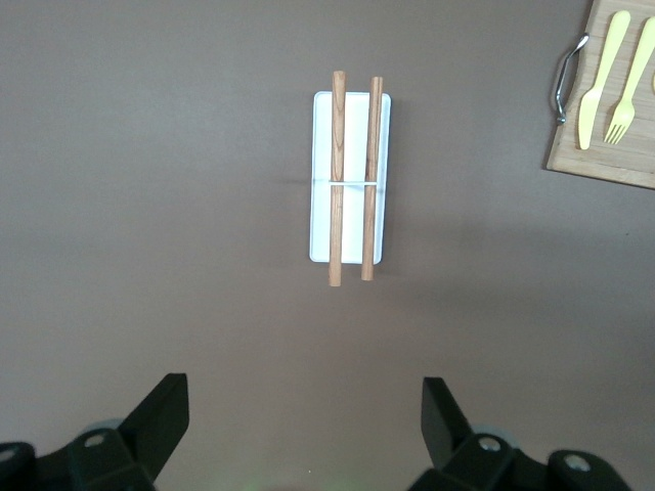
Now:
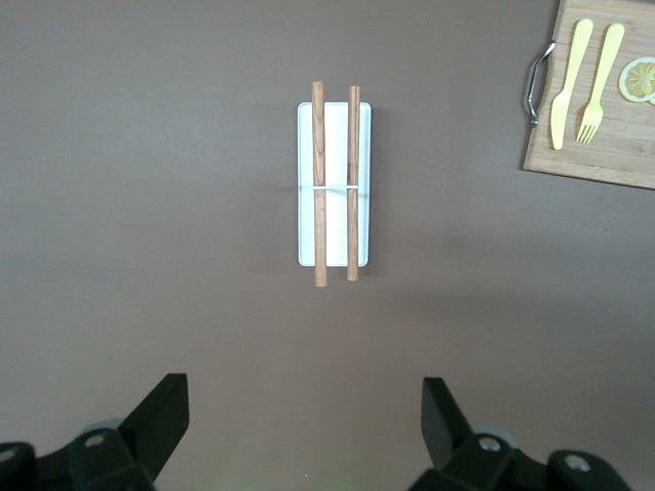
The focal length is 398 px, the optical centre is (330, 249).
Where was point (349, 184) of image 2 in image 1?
[367, 180]
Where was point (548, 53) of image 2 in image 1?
[580, 47]
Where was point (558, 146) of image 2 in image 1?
[584, 146]
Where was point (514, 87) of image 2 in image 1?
[541, 82]
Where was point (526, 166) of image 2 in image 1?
[550, 165]
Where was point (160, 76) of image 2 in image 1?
[170, 58]
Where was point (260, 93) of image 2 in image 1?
[275, 80]
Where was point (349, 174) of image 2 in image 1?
[368, 170]
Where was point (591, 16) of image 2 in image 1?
[628, 8]
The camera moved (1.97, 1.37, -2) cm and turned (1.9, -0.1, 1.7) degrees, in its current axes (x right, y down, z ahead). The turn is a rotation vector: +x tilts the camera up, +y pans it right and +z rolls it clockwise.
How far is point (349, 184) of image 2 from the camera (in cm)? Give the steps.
Same point in image 1: (367, 180)
Lens distortion: small
Corrected for the turn = (367, 180) rotated by (-1.9, 0.1, -1.7) degrees = (366, 192)
Shift in x = 366 - 349 = 17 px
Pixels from centre = 366 - 330 = 36 px
Depth = (focal length × move right - pixels from centre × move ahead) / shift = (398 × 1.97 - 36 × (-2)) / 17 = (784.06 - (-72)) / 17 = 856.06 / 17 = 50.4 cm
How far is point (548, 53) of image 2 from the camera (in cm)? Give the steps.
Same point in image 1: (580, 47)
Lens distortion: small
Corrected for the turn = (580, 47) rotated by (-1.9, 0.1, -1.7) degrees = (571, 56)
Shift in x = 571 - 548 = 23 px
Pixels from centre = 571 - 330 = 241 px
Depth = (focal length × move right - pixels from centre × move ahead) / shift = (398 × 1.97 - 241 × (-2)) / 23 = (784.06 - (-482)) / 23 = 1266.06 / 23 = 55.0 cm
